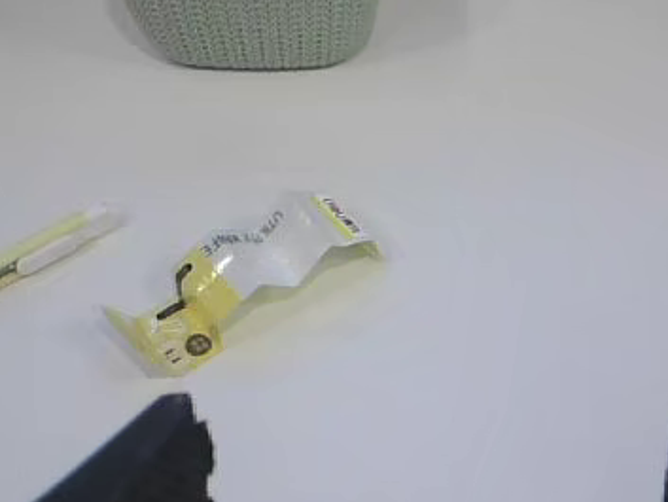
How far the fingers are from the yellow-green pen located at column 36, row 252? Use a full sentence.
The gap from the gripper tips to the yellow-green pen located at column 36, row 252 is around 34.5 cm.
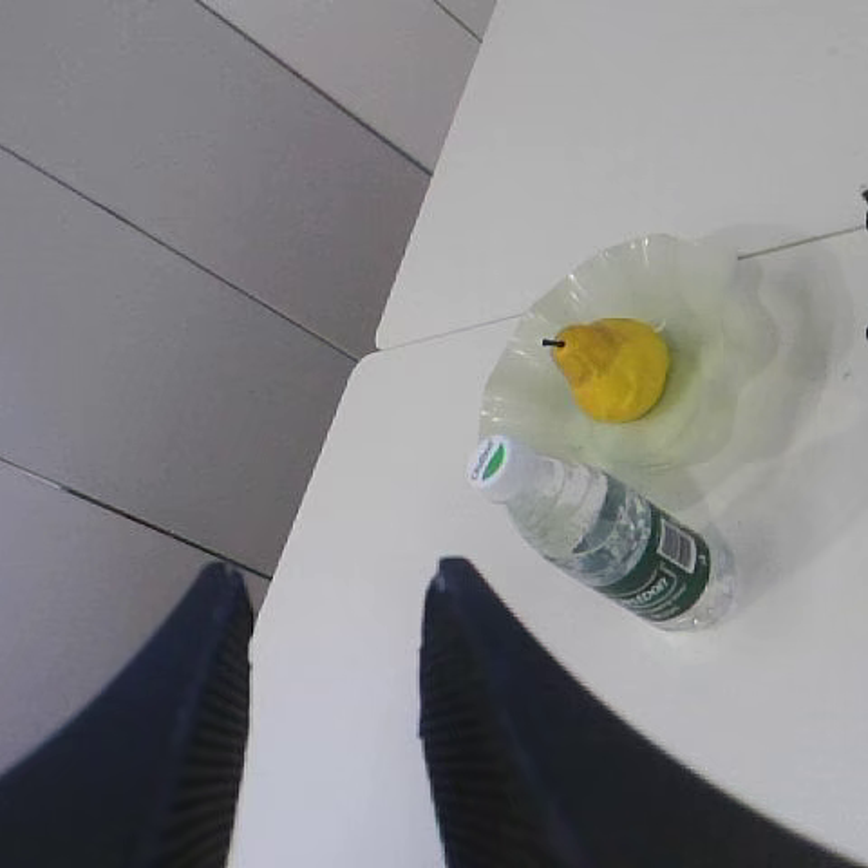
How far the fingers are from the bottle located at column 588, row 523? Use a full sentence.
The gap from the gripper tips to the bottle located at column 588, row 523 is around 36.3 cm.
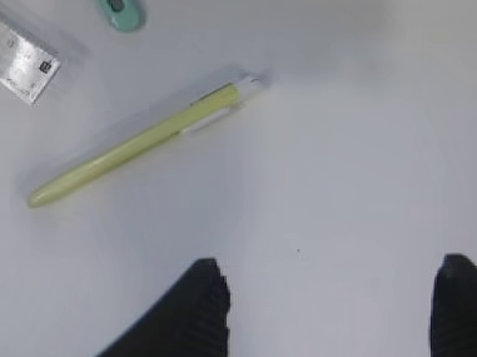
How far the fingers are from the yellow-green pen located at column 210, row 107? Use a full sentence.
The gap from the gripper tips to the yellow-green pen located at column 210, row 107 is around 20.0 cm.
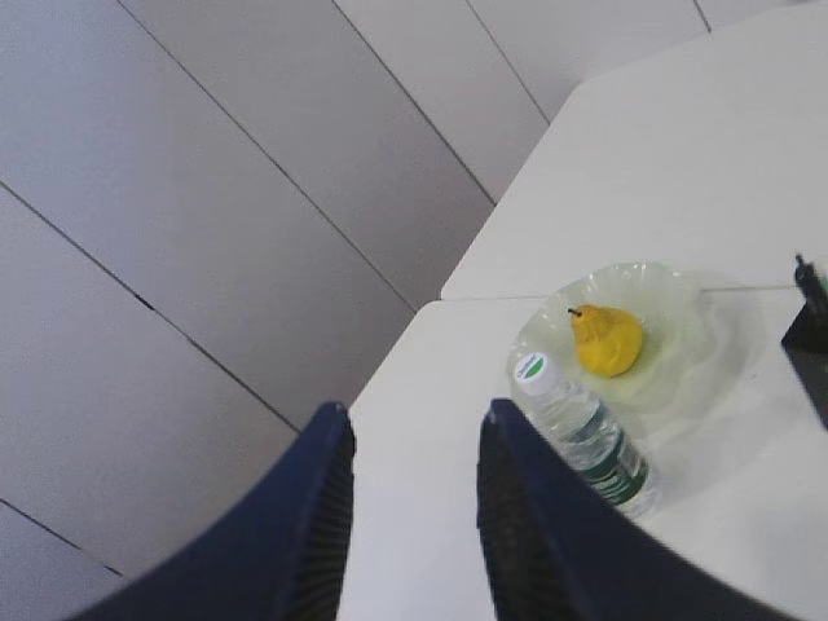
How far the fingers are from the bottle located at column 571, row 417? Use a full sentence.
The gap from the gripper tips to the bottle located at column 571, row 417 is around 40.8 cm.
